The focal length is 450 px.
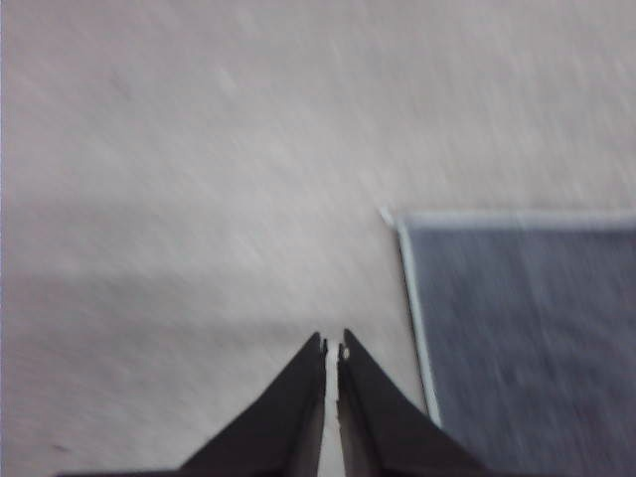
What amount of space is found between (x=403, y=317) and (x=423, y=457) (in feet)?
0.78

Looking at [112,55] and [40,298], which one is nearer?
[40,298]

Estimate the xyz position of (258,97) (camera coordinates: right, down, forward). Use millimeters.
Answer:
(-58, -113, 365)

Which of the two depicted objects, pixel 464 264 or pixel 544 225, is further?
pixel 544 225

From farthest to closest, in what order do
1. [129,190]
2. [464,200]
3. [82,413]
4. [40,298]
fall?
[464,200] → [129,190] → [40,298] → [82,413]

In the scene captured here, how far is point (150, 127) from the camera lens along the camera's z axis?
332 mm

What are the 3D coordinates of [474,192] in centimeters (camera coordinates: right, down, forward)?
(11.7, -3.7, 36.7)

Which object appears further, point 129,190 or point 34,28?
point 34,28

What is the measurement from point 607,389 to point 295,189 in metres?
0.26

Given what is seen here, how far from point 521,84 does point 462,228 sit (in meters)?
0.19

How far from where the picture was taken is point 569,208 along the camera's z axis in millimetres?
380

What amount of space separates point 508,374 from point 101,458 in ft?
0.81

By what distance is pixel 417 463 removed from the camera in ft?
0.23

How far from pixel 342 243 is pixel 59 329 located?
181 millimetres

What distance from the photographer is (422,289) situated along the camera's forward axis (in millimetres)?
318

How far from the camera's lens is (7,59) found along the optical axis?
0.33 metres

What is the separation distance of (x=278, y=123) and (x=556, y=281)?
0.808 feet

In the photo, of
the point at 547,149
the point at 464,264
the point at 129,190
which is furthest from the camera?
the point at 547,149

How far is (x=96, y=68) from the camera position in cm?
34.5

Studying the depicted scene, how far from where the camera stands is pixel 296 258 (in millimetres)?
309

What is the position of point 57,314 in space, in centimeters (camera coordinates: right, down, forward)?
(-15.8, 4.4, 26.3)

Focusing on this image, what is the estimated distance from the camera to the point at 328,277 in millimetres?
308

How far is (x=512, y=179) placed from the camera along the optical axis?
1.252 feet
